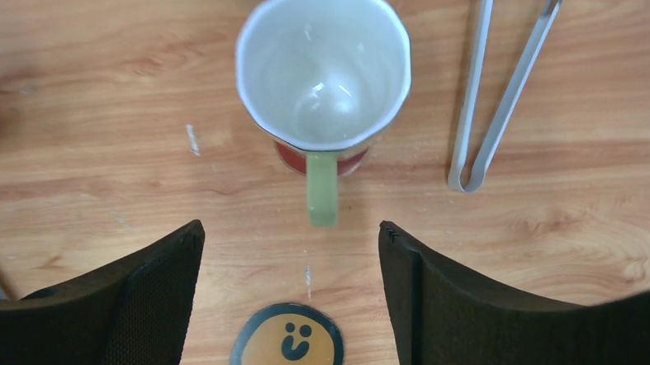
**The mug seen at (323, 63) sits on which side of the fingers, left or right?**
It's right for the mug seen at (323, 63).

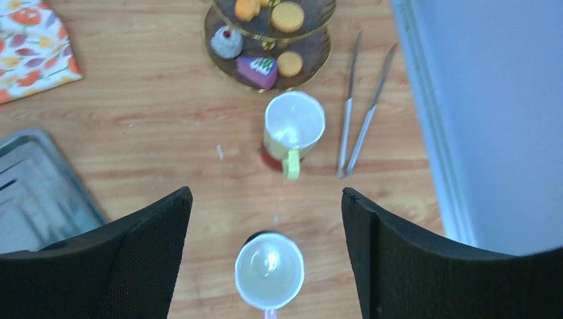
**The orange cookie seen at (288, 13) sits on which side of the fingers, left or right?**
It's right for the orange cookie seen at (288, 13).

